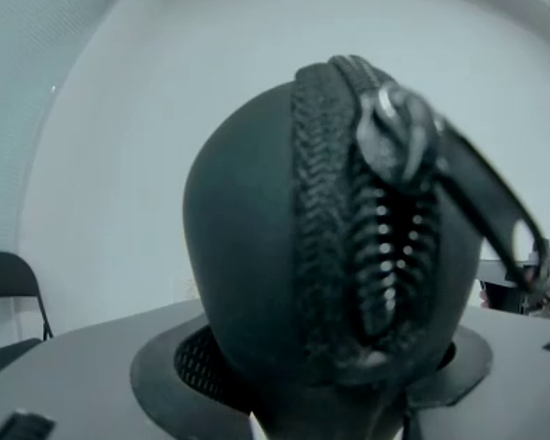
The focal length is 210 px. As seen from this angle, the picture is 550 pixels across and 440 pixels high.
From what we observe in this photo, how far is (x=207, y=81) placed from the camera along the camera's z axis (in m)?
0.828

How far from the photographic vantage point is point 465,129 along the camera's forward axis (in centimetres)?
57.1

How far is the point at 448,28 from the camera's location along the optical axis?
59.2cm

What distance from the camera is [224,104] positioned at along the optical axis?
79.4 centimetres

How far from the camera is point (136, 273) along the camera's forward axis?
800mm

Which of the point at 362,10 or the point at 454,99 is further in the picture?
the point at 362,10

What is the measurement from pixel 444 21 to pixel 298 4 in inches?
32.97

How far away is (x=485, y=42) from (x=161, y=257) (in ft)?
6.259

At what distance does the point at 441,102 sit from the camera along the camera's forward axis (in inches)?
23.53

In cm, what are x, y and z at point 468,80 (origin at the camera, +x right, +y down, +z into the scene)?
(85.3, -61.2, 56.8)

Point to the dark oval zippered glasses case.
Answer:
[334, 280]

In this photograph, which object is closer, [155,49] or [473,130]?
[473,130]

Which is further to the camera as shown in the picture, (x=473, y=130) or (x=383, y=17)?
(x=383, y=17)

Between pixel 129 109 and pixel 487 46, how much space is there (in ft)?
6.441

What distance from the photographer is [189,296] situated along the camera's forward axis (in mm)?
664

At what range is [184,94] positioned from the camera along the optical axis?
845 mm

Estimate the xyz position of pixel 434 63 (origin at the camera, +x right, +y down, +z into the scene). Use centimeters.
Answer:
(69.6, -69.1, 60.9)

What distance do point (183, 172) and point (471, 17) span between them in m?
1.815
